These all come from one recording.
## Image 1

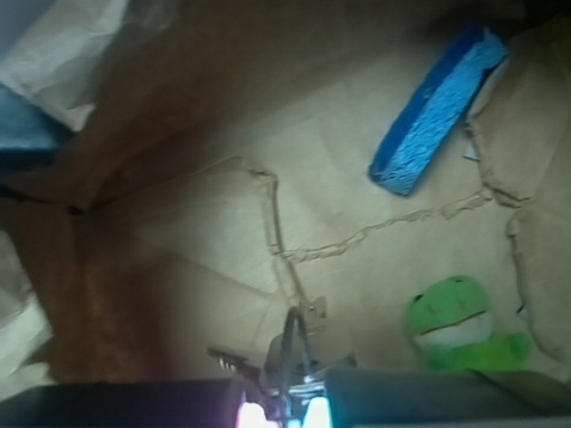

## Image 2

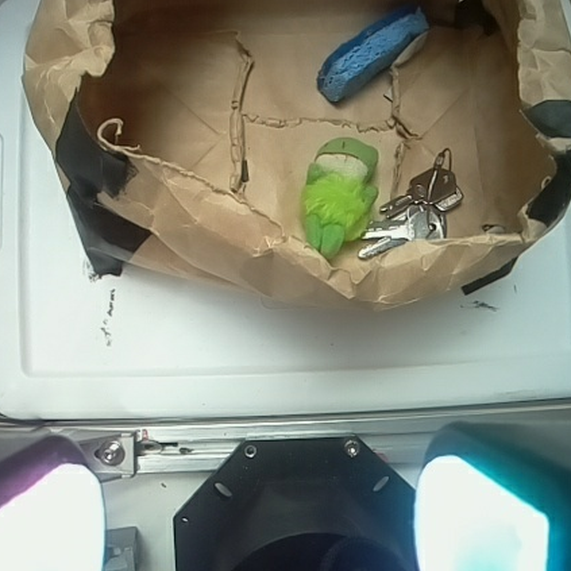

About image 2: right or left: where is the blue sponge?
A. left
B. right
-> B
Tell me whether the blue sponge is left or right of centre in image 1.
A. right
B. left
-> A
